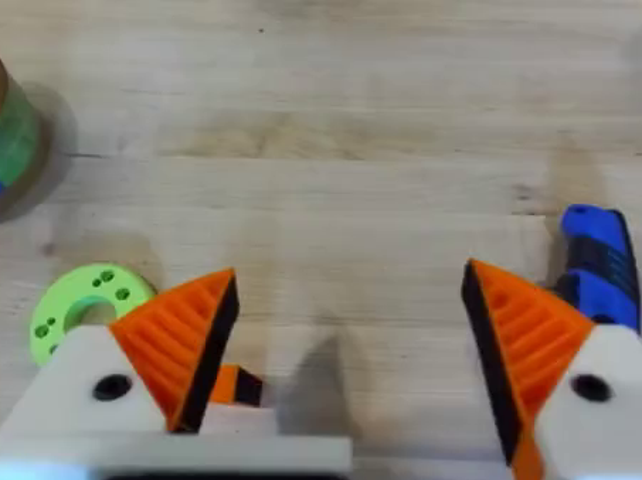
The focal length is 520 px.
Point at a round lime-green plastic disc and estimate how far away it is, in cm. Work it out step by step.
Position in the image: (95, 283)
Edge pixels: (29, 334), (131, 272)
Size in pixels = √((131 − 29)² + (334 − 272)²) = 119 px
True size ≈ 8.1 cm
Distance = focal length × true size ÷ size in pixels = 520 × 8.1 ÷ 119 = 35.4 cm
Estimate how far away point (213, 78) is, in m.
0.457
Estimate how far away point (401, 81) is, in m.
0.450
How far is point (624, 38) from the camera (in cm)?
45.6
